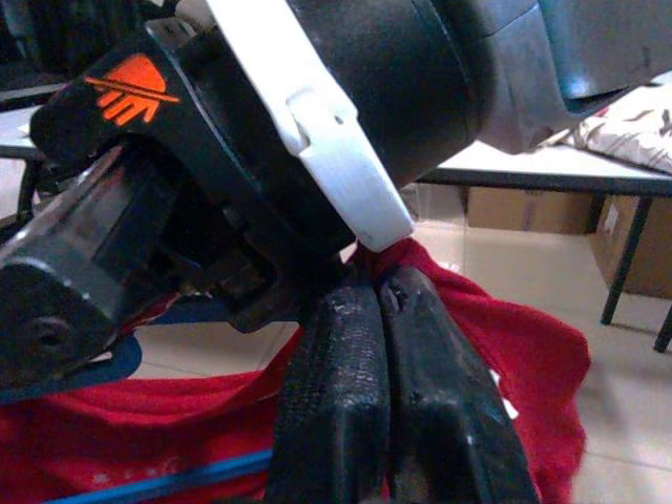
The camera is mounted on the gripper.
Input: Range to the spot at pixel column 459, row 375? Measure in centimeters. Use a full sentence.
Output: From where the picture was taken, the spot at pixel column 459, row 375 is about 6.1 cm away.
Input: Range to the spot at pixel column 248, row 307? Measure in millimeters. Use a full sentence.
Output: The camera sees the spot at pixel column 248, row 307 at a depth of 100 mm.
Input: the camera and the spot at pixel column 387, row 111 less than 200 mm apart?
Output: Yes
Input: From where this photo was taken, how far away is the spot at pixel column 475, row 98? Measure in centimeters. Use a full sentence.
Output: From the viewpoint of this photo, the spot at pixel column 475, row 98 is 8.7 cm away.
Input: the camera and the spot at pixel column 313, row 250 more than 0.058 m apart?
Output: Yes
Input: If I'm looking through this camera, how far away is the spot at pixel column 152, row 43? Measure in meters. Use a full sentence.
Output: The distance from the camera to the spot at pixel column 152, row 43 is 0.077 m.
